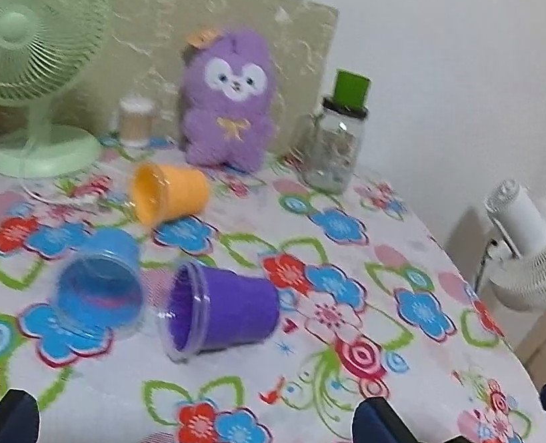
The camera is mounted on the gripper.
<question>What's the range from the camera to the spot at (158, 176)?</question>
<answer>approx. 41.6 cm</answer>
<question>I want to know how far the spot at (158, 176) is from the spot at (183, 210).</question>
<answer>approx. 5.3 cm</answer>
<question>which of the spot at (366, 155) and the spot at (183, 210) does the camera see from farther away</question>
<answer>the spot at (366, 155)</answer>
